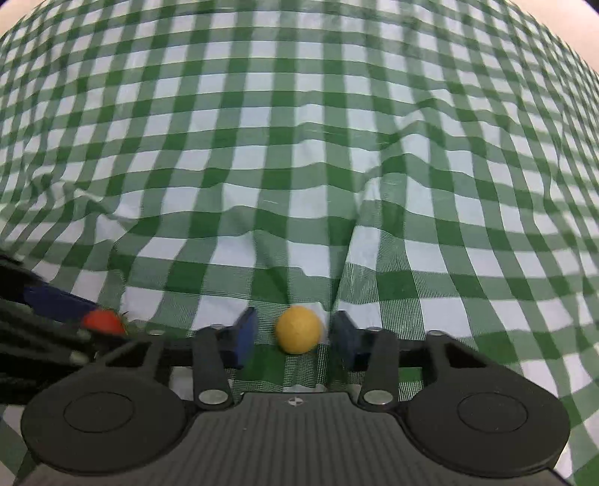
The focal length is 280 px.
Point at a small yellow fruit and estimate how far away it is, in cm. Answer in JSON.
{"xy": [298, 329], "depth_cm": 14.4}
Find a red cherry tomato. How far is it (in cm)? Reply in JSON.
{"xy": [100, 319], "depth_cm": 12.4}
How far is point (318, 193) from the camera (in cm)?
23.8
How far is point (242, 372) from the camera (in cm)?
13.4
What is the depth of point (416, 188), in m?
0.233
